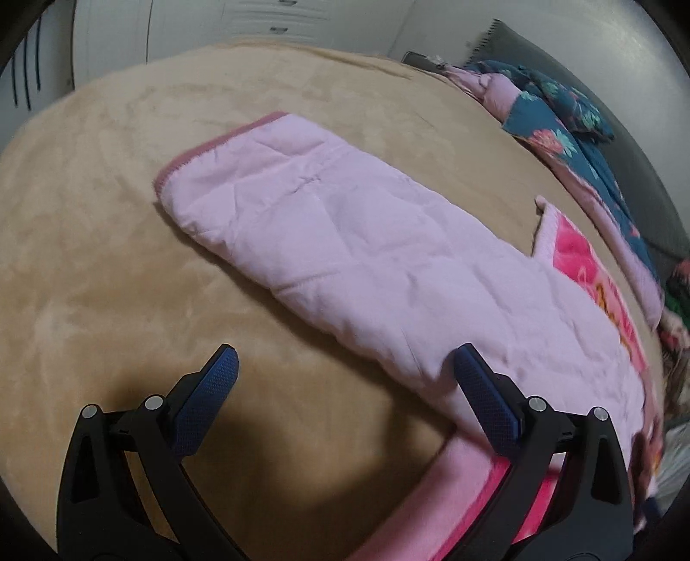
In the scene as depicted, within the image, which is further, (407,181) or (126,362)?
(407,181)

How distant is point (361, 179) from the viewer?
0.19 m

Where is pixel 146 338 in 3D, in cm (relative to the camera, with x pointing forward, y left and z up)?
(10.9, 10.5, -3.4)

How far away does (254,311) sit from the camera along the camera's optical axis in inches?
5.48

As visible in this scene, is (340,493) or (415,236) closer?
(340,493)

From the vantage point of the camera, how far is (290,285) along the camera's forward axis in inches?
5.16

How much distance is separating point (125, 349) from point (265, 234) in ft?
0.34

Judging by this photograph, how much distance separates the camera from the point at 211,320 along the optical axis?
5.05 inches

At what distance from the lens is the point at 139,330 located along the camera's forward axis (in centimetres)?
10.9

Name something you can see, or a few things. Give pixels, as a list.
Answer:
- bed [108,258]

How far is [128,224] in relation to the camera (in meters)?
0.14

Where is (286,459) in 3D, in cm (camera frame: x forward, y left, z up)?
(10.2, 2.7, -8.8)

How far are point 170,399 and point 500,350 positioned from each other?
15.7cm

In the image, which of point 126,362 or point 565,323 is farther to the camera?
point 565,323

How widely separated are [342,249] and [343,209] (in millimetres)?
32

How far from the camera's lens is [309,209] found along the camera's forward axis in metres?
0.16

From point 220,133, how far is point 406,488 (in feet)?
1.03

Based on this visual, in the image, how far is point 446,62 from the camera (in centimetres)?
141.3
